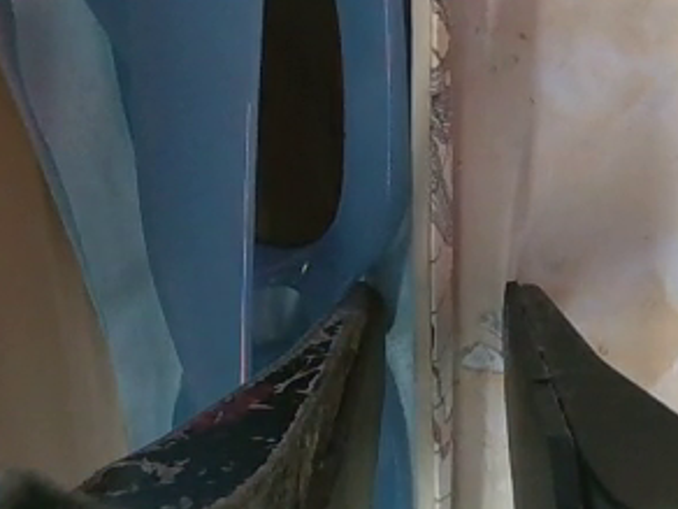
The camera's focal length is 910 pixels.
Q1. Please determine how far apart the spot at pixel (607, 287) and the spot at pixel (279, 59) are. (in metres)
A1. 0.063

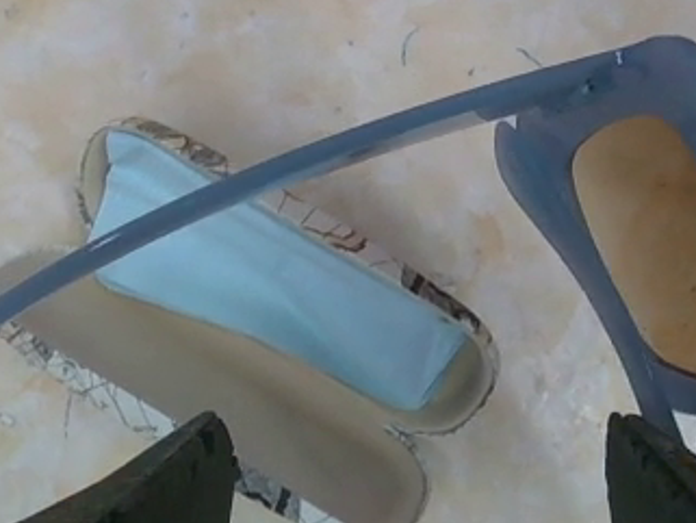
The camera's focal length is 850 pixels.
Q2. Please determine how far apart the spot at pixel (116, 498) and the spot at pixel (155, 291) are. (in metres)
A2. 0.210

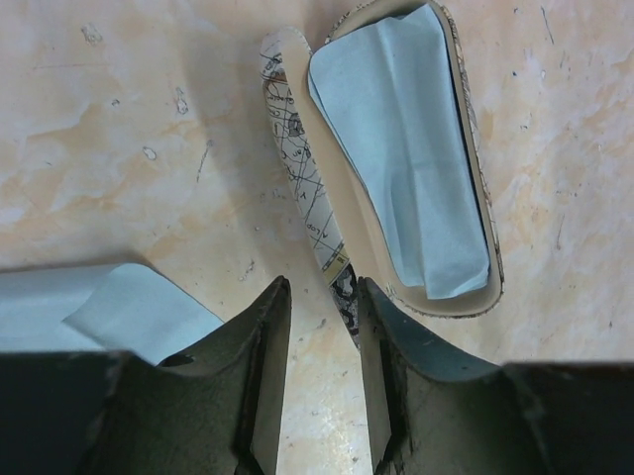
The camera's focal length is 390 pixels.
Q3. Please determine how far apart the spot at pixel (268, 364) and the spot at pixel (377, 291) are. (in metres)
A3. 0.046

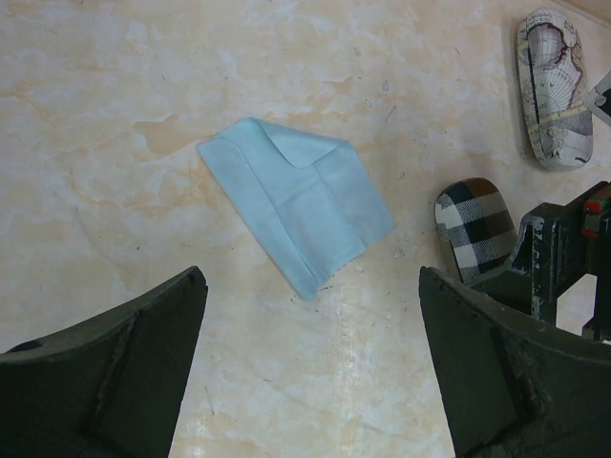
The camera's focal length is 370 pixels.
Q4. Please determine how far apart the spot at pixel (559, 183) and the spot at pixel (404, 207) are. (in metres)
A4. 0.181

